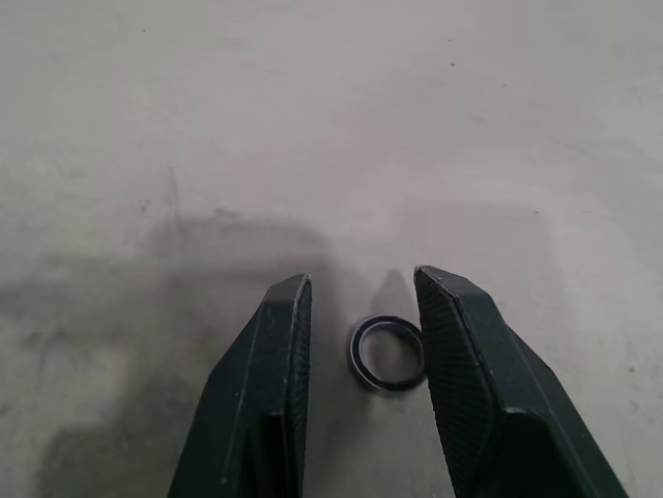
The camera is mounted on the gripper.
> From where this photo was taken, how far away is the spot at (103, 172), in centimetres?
around 13.1 centimetres
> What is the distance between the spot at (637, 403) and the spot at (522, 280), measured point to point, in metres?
around 0.040 metres
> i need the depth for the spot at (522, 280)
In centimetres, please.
around 11.9 centimetres
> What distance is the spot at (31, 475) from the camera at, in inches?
around 3.3 inches
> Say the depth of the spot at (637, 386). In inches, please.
around 4.2 inches
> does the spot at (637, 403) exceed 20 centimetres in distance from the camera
no
